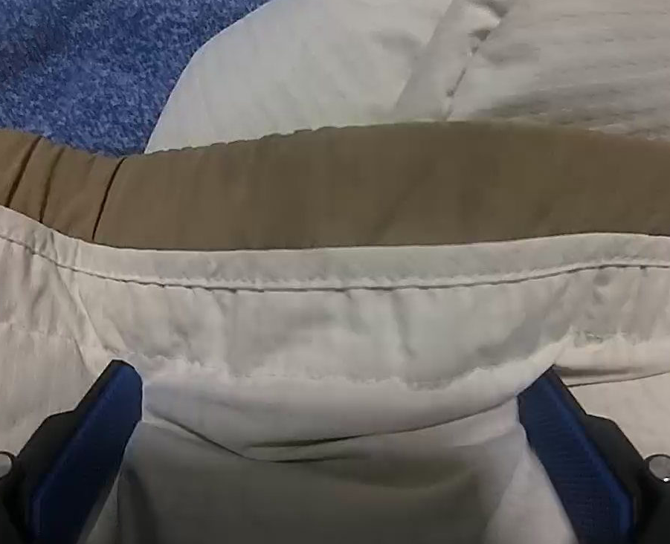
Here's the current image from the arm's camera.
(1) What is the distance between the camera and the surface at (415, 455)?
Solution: About 10.1 centimetres
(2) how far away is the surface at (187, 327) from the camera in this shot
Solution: About 10.3 centimetres
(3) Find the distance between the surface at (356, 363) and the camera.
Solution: About 9.9 centimetres
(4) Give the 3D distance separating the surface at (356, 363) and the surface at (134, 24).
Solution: About 14.4 centimetres
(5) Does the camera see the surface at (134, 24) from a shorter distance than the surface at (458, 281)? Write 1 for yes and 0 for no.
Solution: 0
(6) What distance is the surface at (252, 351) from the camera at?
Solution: About 10.1 centimetres
